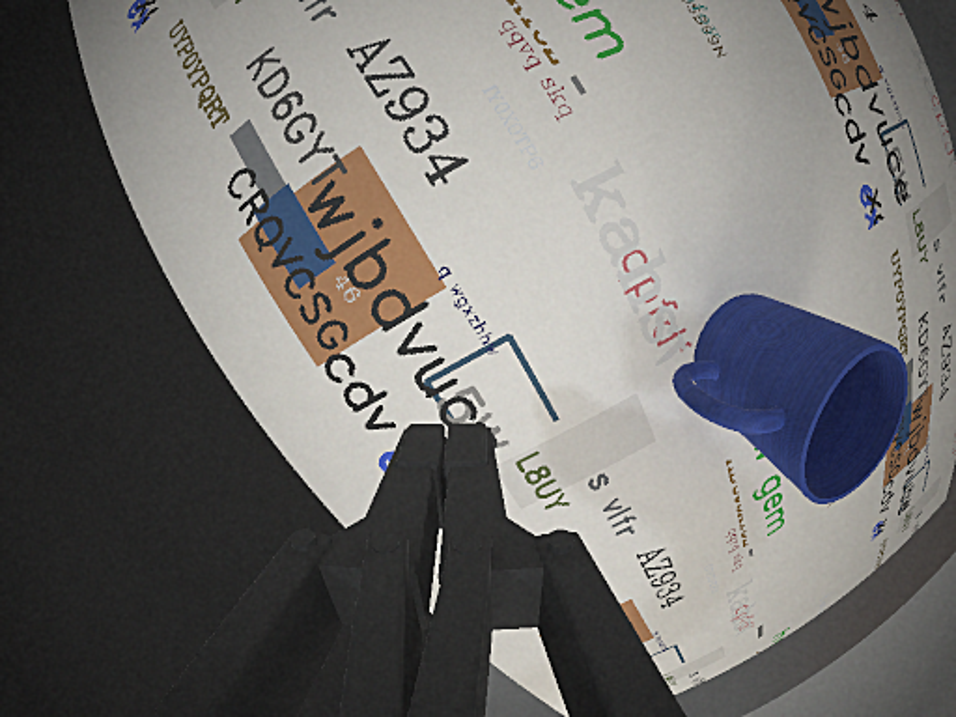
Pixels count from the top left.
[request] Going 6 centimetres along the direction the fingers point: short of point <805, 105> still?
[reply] yep
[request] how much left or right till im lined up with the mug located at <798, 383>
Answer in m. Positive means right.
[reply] 0.142
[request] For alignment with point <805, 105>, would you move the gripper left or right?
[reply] right
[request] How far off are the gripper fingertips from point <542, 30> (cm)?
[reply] 21.2
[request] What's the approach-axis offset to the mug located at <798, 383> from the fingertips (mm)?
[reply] 28
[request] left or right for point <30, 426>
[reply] left
